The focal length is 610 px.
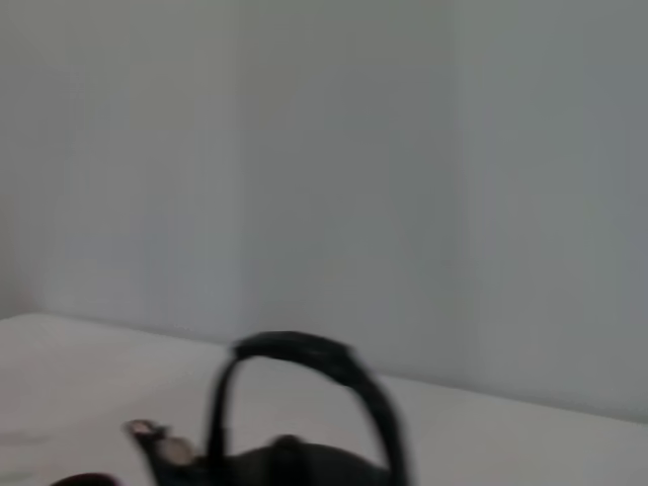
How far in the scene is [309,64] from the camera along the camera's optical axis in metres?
0.64

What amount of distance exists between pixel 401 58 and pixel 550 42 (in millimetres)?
135

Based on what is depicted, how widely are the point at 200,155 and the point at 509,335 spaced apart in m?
0.41

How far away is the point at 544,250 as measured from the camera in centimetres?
56.8

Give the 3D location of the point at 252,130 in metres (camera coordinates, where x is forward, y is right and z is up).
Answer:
(0.689, -0.088, 0.129)

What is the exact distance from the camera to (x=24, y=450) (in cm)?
51.3

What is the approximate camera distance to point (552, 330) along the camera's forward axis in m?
0.58

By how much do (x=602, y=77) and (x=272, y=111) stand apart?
0.33 metres

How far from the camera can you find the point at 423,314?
64.0 centimetres

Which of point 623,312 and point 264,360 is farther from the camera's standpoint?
point 264,360

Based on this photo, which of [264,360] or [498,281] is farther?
[264,360]

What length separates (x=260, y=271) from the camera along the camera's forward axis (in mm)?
733

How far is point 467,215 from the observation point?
1.952 ft

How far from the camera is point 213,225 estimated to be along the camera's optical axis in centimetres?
75.0

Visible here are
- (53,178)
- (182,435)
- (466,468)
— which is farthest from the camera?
(53,178)

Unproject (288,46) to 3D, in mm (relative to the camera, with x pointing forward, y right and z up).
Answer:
(642, -45, 207)

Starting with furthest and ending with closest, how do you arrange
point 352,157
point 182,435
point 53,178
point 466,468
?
point 53,178 → point 352,157 → point 182,435 → point 466,468

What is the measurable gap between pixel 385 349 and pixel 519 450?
0.671 feet

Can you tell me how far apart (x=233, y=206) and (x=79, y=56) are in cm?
28.5

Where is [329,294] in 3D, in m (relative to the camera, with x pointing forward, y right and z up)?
(0.692, -0.002, -0.056)

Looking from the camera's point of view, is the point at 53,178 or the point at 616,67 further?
the point at 53,178

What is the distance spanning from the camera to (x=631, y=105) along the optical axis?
50.5 cm

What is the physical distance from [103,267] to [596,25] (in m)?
0.68
